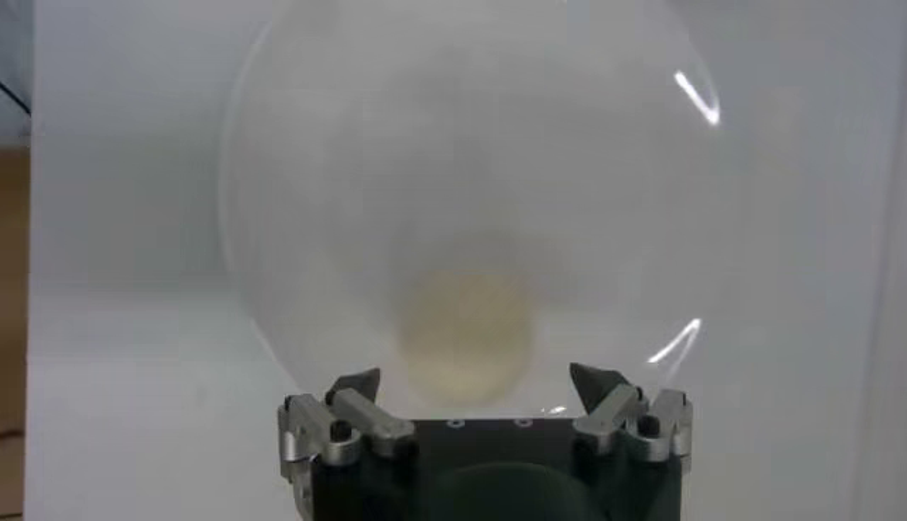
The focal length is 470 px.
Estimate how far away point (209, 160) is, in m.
0.25
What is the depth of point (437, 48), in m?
0.27
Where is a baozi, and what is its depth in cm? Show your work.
Pixel: (465, 331)
Edge pixels: (464, 404), (469, 274)
Size in pixels = sqrt((469 - 464)^2 + (404 - 274)^2) = 130 px
Real size: about 8.3 cm
Depth = focal length * real size / size in pixels = 470 * 8.3 / 130 = 30.0 cm
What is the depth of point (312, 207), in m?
0.26
